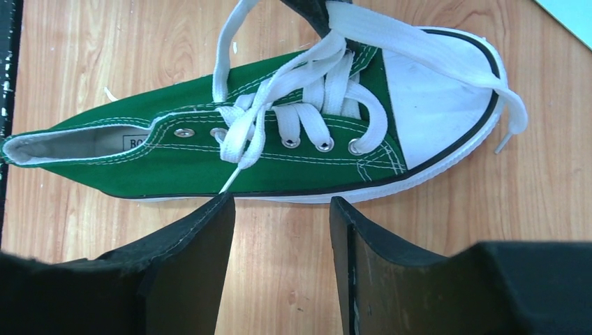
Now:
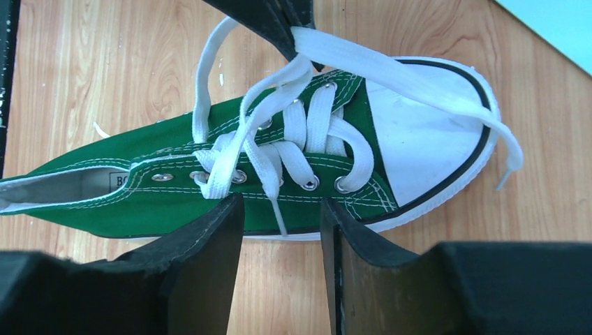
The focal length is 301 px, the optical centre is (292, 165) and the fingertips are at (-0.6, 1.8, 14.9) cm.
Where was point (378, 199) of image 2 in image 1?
[389, 161]
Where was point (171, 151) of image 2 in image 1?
[194, 107]
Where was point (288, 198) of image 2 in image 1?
[303, 159]
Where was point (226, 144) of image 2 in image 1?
[247, 103]
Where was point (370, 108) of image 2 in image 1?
[385, 74]
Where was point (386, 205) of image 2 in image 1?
[396, 167]
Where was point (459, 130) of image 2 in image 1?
[469, 97]
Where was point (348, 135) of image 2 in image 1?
[364, 98]
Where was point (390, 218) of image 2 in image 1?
[399, 181]
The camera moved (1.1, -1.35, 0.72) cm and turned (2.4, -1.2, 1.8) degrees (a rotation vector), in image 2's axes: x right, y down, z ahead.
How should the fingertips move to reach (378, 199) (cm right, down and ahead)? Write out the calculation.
In image 1: (389, 161)
Lens distortion: small
Corrected for the turn = (389, 161) rotated by (-2.4, 1.2, -1.8) degrees = (396, 170)
Parallax in y = 170 - 199 = -29 px
Pixels from centre = 170 - 165 = 5 px
Depth = (focal length * move down - pixels from centre * move ahead) / parallax = (301 * (-1.35) - 5 * 0.72) / (-29) = (-406.35 - 3.6) / (-29) = -409.95 / (-29) = 14.1 cm
Right of the camera = (x - centre x) * depth / focal length = (378 - 292) * 14.1 / 301 = 4.0 cm
Down from the camera = (y - centre y) * depth / focal length = (199 - 165) * 14.1 / 301 = 1.6 cm
Offset = (right, down, depth) - fingertips = (4.0, 1.6, 14.1) - (-0.6, 1.8, 14.9) = (4.6, -0.2, -0.8) cm
Between the fingers? maybe
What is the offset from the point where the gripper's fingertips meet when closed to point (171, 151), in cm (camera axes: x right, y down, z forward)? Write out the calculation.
In image 1: (194, 107)
Lens distortion: small
Corrected for the turn = (194, 107) rotated by (-2.4, 1.2, -1.8) degrees = (200, 123)
Parallax in x = 200 - 171 = 29 px
Pixels from centre = 200 - 292 = -92 px
Depth = (focal length * move right - pixels from centre * move ahead) / parallax = (301 * 1.1 - (-92) * 0.72) / 29 = (331.1 - (-66.24)) / 29 = 397.34 / 29 = 13.7 cm
Right of the camera = (x - centre x) * depth / focal length = (171 - 292) * 13.7 / 301 = -5.5 cm
Down from the camera = (y - centre y) * depth / focal length = (151 - 165) * 13.7 / 301 = -0.6 cm
Offset = (right, down, depth) - fingertips = (-5.5, -0.6, 13.7) - (-0.6, 1.8, 14.9) = (-4.9, -2.4, -1.2) cm
Between the fingers? no
